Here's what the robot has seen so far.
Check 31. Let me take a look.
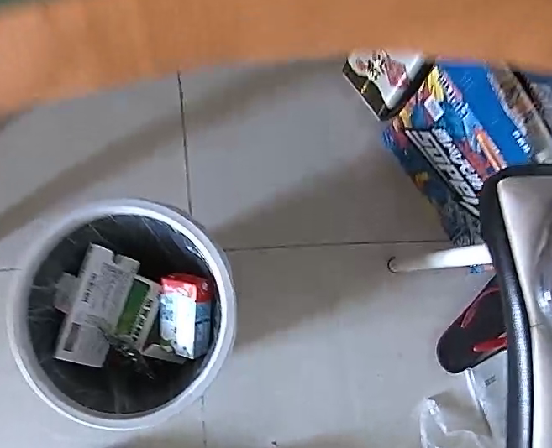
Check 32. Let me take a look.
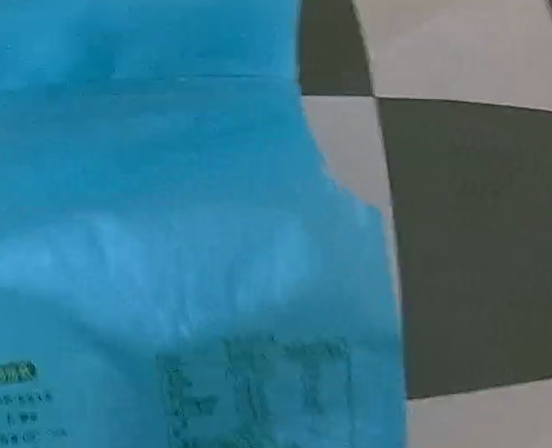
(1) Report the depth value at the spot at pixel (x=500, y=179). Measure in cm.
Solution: 16cm
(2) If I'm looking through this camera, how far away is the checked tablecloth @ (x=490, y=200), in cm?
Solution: 16cm
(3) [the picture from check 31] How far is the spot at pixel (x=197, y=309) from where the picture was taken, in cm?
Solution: 58cm
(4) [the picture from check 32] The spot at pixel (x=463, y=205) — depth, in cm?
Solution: 16cm
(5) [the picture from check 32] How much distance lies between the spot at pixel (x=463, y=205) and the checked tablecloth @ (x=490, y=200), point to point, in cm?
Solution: 1cm
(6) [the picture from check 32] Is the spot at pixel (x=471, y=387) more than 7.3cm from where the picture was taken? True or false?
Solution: true
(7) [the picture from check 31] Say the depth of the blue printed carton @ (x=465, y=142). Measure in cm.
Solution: 69cm
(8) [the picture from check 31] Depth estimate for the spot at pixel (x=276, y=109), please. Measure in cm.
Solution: 92cm
